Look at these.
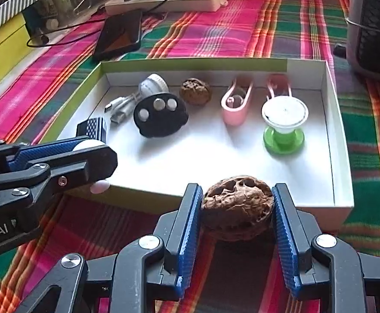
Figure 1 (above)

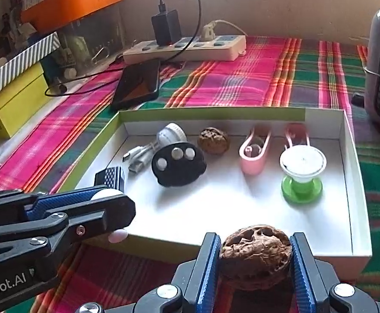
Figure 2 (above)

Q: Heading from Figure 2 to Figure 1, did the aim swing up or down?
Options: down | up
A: down
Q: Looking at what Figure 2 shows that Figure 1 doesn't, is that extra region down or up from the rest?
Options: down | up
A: up
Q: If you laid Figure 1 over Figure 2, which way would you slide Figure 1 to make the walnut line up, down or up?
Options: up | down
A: down
